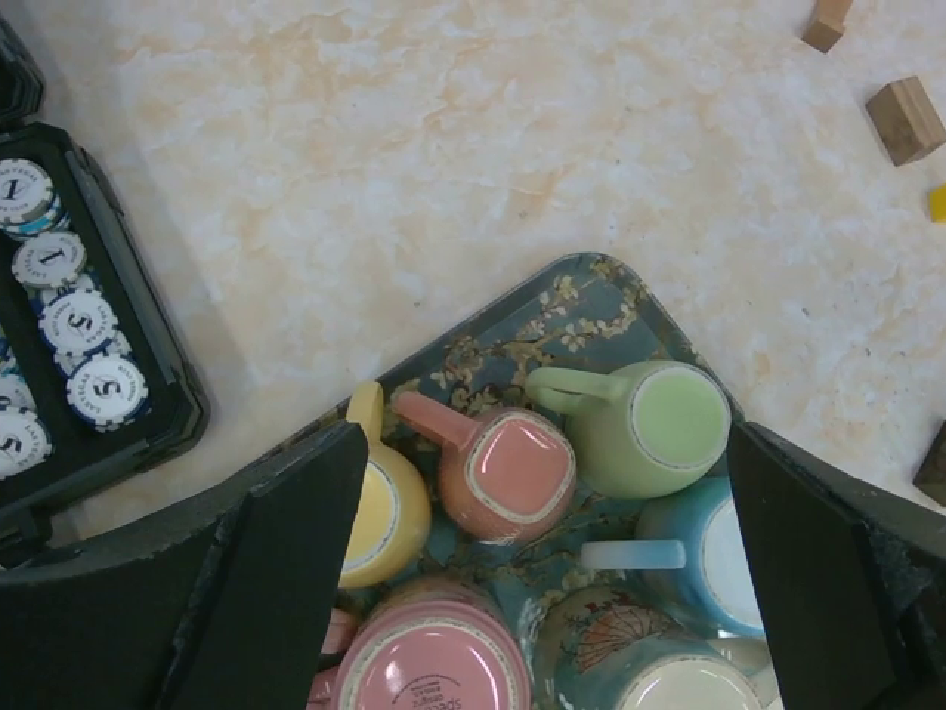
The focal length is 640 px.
<question>To place a cup beside the salmon mug at column 509, row 465 on the side away from the blue mug at column 688, row 555, should it go right or left of the salmon mug at column 509, row 465 in the image?</question>
<answer>left</answer>
<question>If motion from the yellow mug at column 392, row 518's position to the handle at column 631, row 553's position continued one more equal step, would it end up to the left or right of the handle?</question>
<answer>right</answer>
<question>Scanning the photo bottom row first and moving up, which gets encountered earlier, the green mug at column 649, row 413 or the handle?</question>
<answer>the handle</answer>
<question>Reading the photo as a north-up map, which of the handle or the green mug at column 649, row 413 would you reach first when walking in from its northern edge?</question>
<answer>the green mug</answer>
<question>With pixel columns counted from the left edge, is the handle's column minus the centre column positive or negative?</question>
<answer>positive</answer>
<question>If this image were split down the middle into two tiles, which tile would lack the green mug at column 649, row 413, left or right?</question>
<answer>left</answer>
